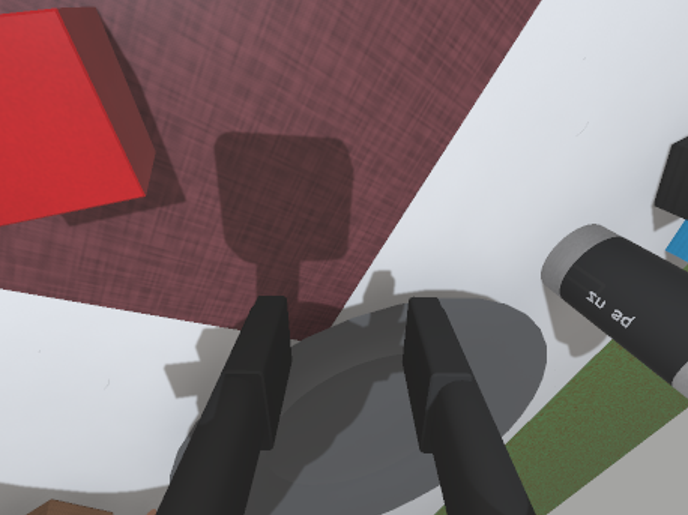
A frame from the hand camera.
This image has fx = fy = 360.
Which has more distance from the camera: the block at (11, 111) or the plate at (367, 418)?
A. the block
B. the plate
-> B.
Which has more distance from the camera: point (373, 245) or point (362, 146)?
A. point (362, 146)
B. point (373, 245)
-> B.
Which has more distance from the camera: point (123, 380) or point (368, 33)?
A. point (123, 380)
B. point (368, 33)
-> A.
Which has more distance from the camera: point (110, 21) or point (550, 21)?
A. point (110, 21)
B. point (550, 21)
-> B.
